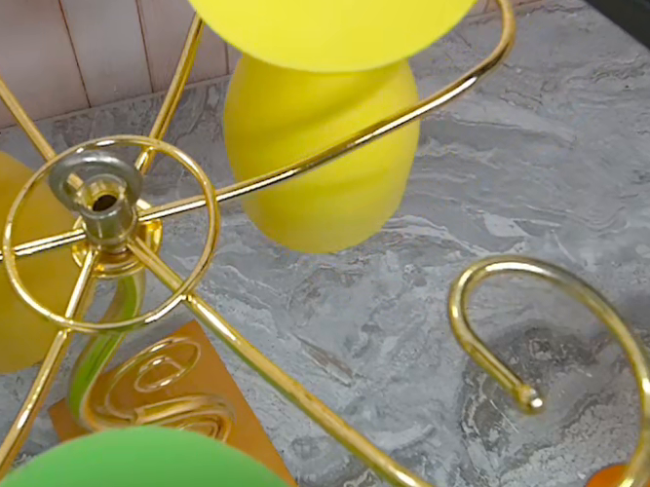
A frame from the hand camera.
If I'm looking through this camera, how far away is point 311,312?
50.6 cm or so.

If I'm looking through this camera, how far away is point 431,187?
57.0 cm or so.

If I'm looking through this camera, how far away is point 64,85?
57.1 cm or so.

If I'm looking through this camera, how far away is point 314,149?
21.4 cm or so.

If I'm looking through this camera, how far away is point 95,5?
52.5 cm or so.

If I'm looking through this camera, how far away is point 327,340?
49.7 cm or so.

